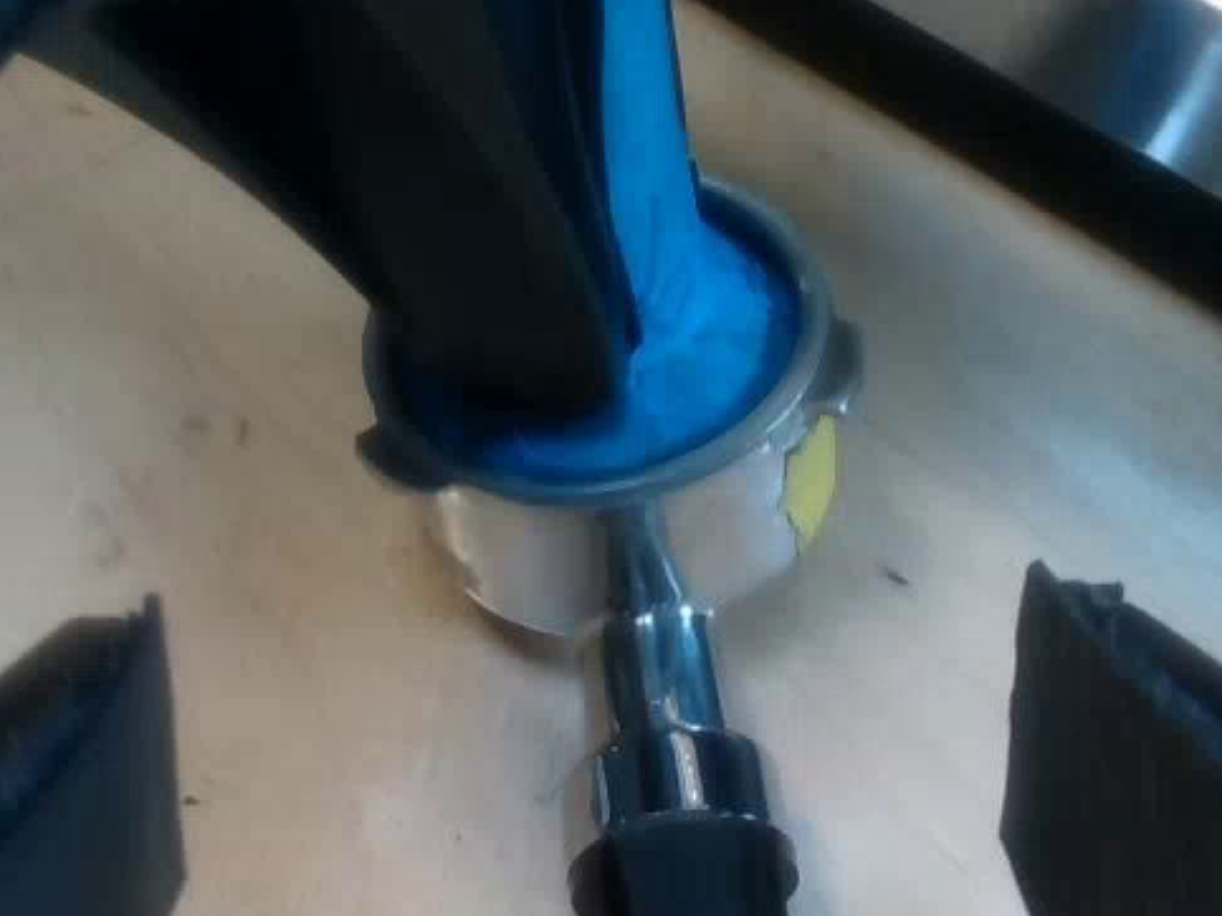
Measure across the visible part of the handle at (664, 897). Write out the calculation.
Actual size ≈ 2.5 cm
Edge pixels: (573, 897), (788, 897)
Size in pixels = 788 - 573 = 215 px
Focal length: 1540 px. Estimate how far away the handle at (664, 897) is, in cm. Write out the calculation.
Distance from the camera = focal length * actual size / size in pixels = 1540 * 2.5 / 215 = 17.9 cm
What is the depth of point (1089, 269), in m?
0.27
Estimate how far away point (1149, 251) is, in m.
0.27
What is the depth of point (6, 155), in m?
0.27
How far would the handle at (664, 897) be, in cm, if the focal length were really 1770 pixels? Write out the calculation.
Distance from the camera = focal length * actual size / size in pixels = 1770 * 2.5 / 215 = 20.6 cm
